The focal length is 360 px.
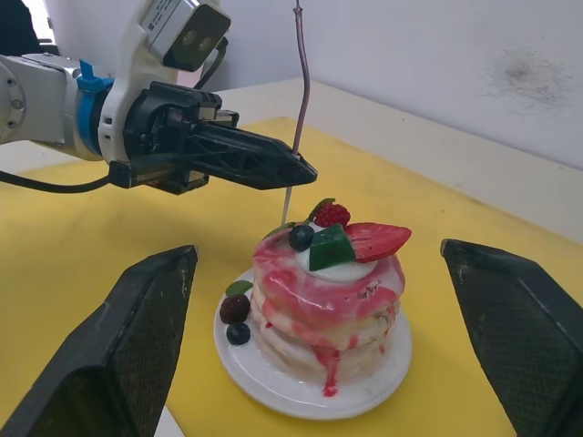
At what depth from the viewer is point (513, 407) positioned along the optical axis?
7.1 cm

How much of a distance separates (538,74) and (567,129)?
9.8 cm

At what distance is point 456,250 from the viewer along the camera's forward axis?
94 mm

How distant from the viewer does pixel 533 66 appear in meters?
0.550

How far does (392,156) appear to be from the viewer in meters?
0.516

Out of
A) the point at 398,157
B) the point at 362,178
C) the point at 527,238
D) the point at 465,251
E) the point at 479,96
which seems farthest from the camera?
the point at 479,96

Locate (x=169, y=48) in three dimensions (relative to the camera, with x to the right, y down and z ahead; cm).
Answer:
(-6.7, -9.2, 19.4)

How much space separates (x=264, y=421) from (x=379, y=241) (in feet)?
0.372

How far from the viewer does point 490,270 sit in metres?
0.079

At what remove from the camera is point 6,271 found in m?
0.261

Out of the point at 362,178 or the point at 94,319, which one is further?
the point at 362,178

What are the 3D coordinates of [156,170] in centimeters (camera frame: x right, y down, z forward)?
(-7.2, -2.4, 18.9)

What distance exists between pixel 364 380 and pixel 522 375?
0.136 metres

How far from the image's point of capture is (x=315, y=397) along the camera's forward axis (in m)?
0.186

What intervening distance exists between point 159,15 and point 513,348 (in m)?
0.213

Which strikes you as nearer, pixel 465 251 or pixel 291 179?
pixel 465 251

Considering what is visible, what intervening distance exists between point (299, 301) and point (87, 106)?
172mm

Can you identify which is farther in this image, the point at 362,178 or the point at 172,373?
the point at 362,178

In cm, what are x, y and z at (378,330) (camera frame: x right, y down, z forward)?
(4.4, 5.9, 18.0)

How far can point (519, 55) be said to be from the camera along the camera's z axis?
55.8 cm

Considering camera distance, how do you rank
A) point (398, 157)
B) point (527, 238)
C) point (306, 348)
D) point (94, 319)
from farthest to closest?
1. point (398, 157)
2. point (527, 238)
3. point (306, 348)
4. point (94, 319)

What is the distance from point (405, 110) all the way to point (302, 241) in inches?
24.94

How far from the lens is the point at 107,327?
62 millimetres
